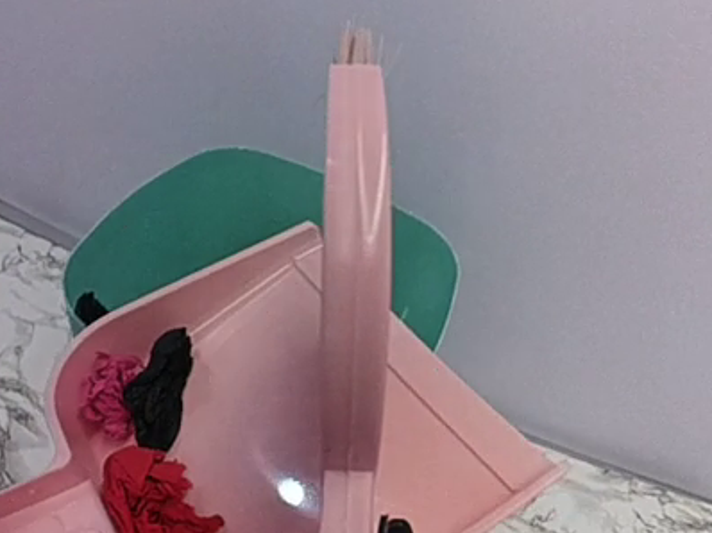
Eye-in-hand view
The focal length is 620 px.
Is the pan @ 271,415 or the pink brush @ 355,290 the nearer one?
The pink brush.
What depth does the camera see the surface at 401,378 at?
205 mm.
In this photo, does the surface at 172,437 lie less than 400 mm from the point the shot was taken from? Yes or no?
Yes.
Work out whether the surface at 174,424 or the surface at 639,204 is the more distant one.
The surface at 639,204.
How far into the scene is the surface at 102,482, counting from the camera?
174 mm.
I'd like the distance from the camera to the surface at 578,326.
554 mm.
Camera distance of the surface at 687,387?
553 mm.
